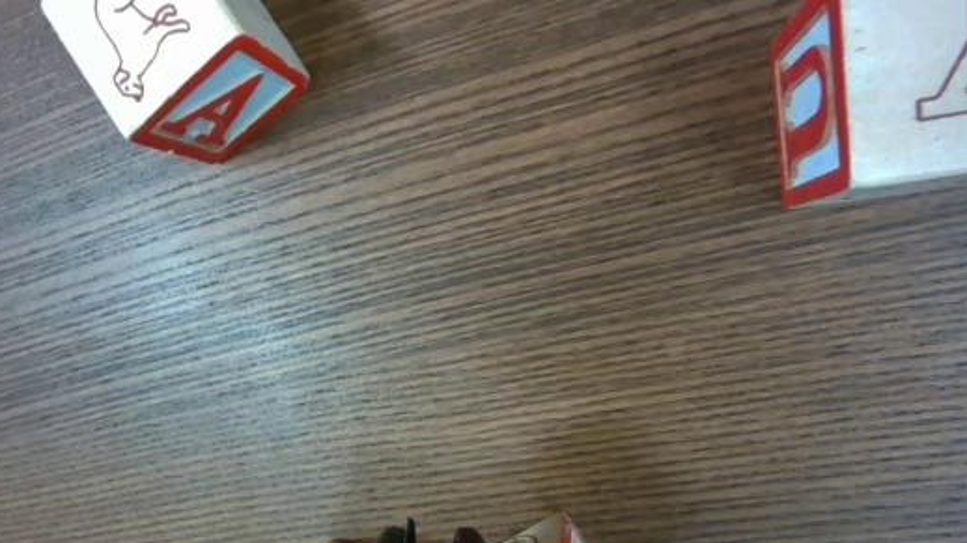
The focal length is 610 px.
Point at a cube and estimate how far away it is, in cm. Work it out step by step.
Pixel: (189, 64)
Edge pixels: (88, 81), (307, 81)
Size in the image = 307 - 88 = 219 px
Real size ≈ 4.0 cm
Depth = focal length × real size / size in the image = 610 × 4.0 / 219 = 11.1 cm
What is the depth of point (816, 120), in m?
0.091
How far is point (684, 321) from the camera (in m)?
0.117
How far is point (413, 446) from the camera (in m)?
0.134
